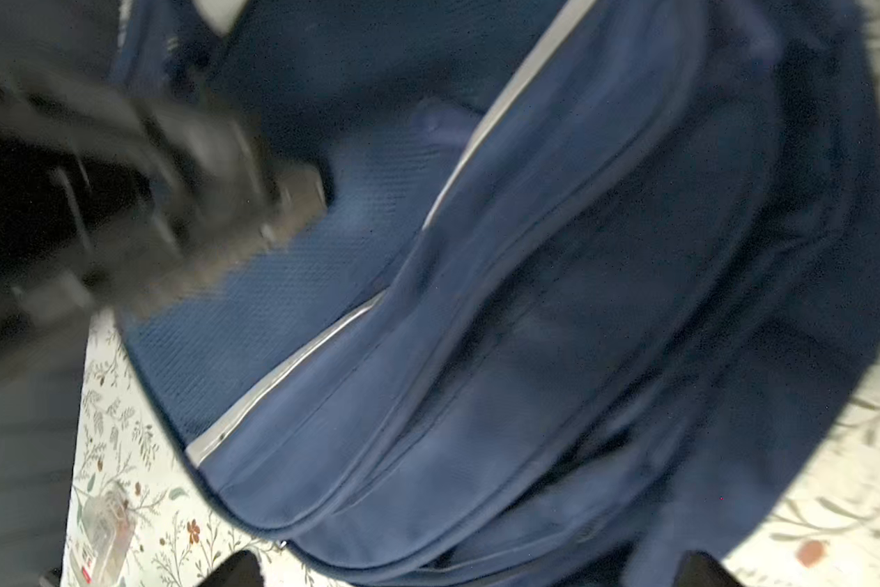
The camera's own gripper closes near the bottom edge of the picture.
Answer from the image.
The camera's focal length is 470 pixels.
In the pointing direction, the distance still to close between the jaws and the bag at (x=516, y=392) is 6.3 centimeters.
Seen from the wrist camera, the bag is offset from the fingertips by 1.6 centimeters right.
